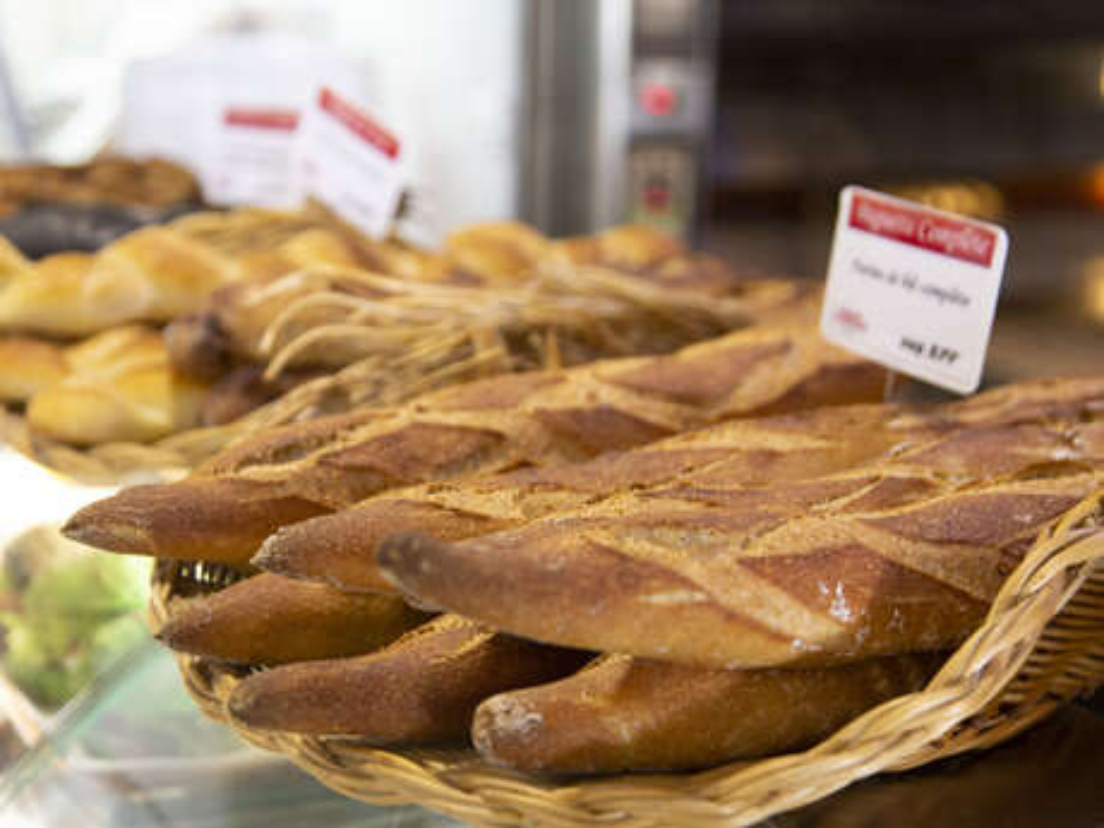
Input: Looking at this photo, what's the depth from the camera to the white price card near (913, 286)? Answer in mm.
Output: The white price card near (913, 286) is at a depth of 822 mm.
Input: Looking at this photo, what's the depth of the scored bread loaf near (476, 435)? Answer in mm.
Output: The scored bread loaf near (476, 435) is at a depth of 804 mm.
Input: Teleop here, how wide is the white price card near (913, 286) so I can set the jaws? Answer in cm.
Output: Measured across, the white price card near (913, 286) comes to 8.6 cm.
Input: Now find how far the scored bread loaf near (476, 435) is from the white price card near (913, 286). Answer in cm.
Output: The real-world distance between the white price card near (913, 286) and the scored bread loaf near (476, 435) is approximately 20.3 cm.
